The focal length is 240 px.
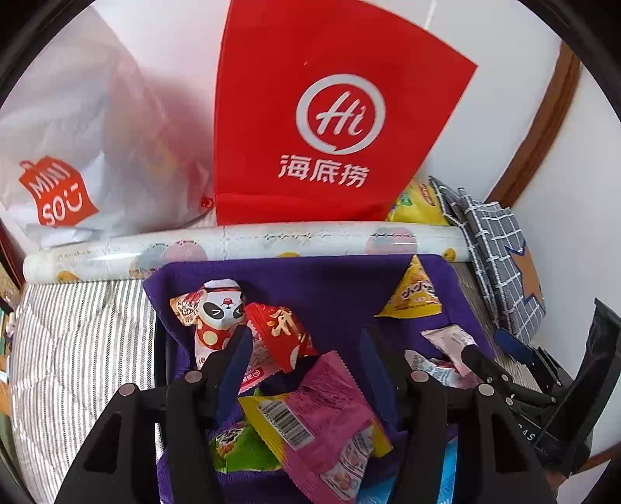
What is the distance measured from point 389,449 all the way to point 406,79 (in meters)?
0.309

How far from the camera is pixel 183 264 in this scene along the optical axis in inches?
7.42

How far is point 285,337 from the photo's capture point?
16.2 cm

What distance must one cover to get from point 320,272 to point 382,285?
0.077 m

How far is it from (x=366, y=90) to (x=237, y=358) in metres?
0.220

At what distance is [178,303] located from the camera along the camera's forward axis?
16.2 centimetres

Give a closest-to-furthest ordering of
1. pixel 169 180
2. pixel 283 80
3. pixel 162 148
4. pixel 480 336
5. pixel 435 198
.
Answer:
pixel 283 80 < pixel 162 148 < pixel 169 180 < pixel 480 336 < pixel 435 198

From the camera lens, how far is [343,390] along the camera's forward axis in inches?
5.83

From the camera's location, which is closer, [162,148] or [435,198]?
[162,148]

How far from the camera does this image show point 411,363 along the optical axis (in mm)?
197

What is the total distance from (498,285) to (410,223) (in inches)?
6.70

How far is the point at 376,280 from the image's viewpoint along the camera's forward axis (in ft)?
0.853

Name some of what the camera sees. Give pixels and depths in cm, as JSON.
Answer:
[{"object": "pink foil packet", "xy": [330, 411], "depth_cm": 12.7}]

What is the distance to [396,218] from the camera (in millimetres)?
312

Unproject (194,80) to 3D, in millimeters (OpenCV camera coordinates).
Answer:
(-134, -228, 195)

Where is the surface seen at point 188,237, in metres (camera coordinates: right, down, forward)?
(-0.108, -0.030, 0.198)

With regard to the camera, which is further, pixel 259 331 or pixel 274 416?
pixel 259 331

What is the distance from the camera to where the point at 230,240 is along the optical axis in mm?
208
